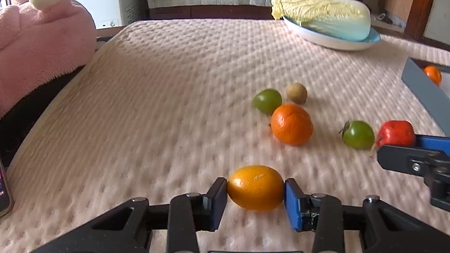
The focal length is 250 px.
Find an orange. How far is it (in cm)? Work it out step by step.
Pixel: (292, 127)
Endpoints: (276, 109), (307, 140)
Span in the image = √((307 − 276)² + (140 − 109)²) = 44 px
True span ≈ 4.0 cm
Depth = focal length × true span ÷ span in the image = 250 × 4.0 ÷ 44 = 22.7 cm
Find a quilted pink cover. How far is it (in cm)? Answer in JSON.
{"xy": [158, 118], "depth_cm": 23.8}
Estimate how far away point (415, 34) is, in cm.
221.9
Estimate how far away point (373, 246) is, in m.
0.059
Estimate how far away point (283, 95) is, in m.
0.287
